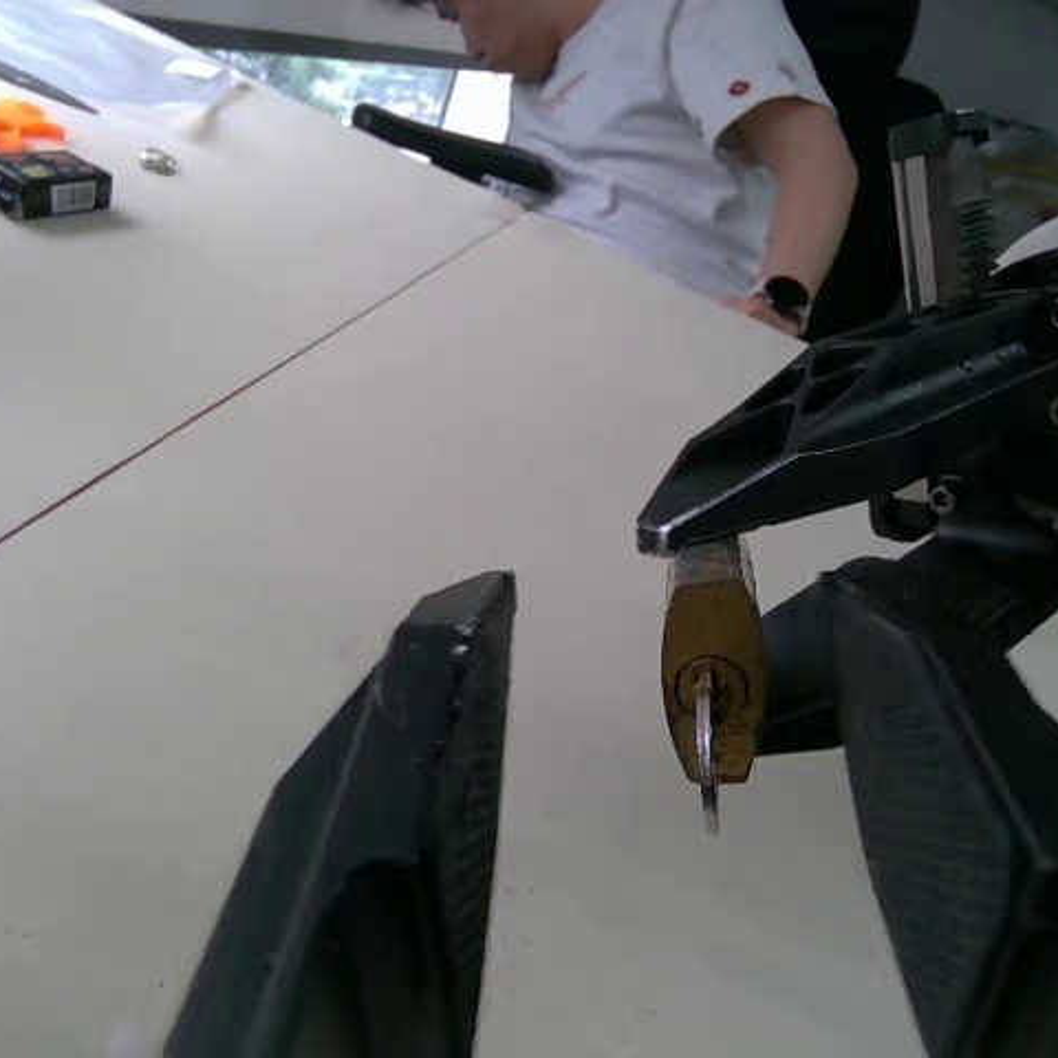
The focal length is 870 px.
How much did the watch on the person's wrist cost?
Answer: I can't tell from the photo.
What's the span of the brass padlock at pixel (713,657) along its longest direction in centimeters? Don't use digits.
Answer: three centimetres
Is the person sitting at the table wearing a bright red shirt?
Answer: No, the shirt is light grey.
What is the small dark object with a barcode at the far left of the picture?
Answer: A small black box.
